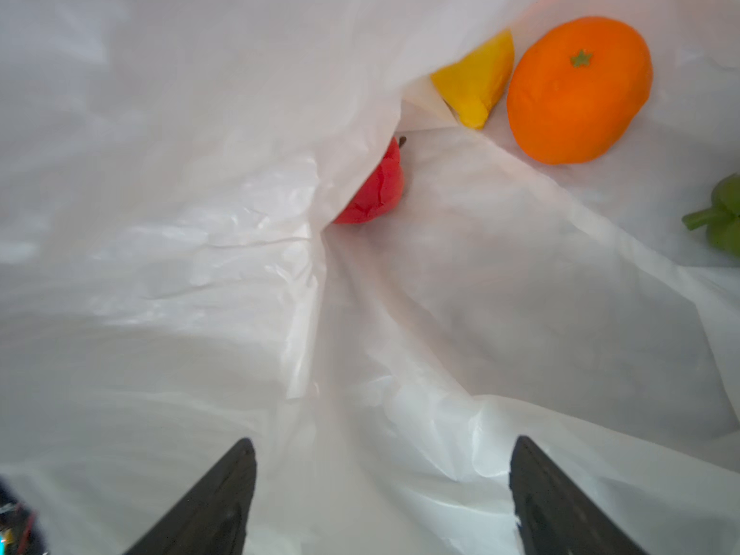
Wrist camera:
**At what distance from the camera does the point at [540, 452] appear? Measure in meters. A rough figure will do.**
About 0.08 m

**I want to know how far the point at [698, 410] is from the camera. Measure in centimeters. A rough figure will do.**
About 15 cm

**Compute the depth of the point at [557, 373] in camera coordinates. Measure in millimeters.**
About 179 mm

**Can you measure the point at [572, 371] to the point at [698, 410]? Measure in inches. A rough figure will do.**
About 2 in

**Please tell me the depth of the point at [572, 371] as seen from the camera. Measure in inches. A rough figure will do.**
About 7 in

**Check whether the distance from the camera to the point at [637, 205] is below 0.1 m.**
Nope

